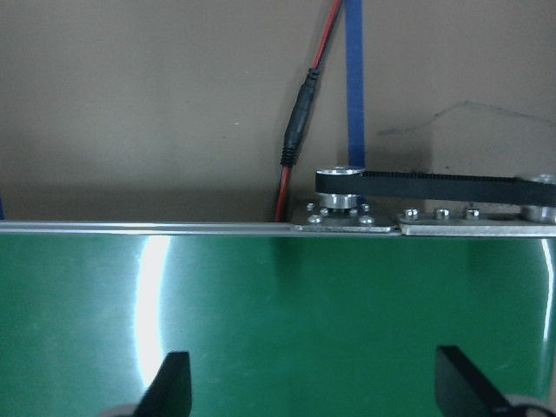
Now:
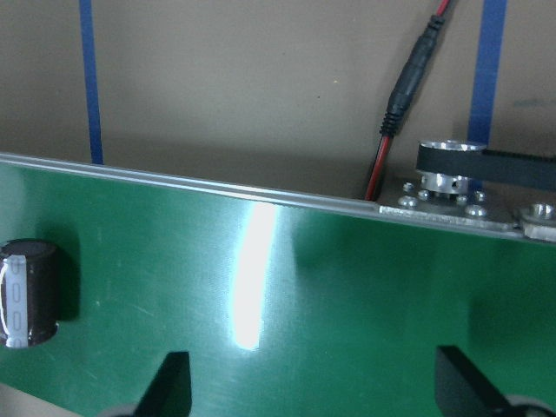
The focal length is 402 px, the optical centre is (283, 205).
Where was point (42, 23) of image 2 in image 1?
out of view
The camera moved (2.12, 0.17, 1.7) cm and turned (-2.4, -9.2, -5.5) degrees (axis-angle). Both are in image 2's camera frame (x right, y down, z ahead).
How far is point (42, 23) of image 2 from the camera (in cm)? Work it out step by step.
Same point in image 1: out of view, so can't triangulate
Depth by eye: about 27.8 cm
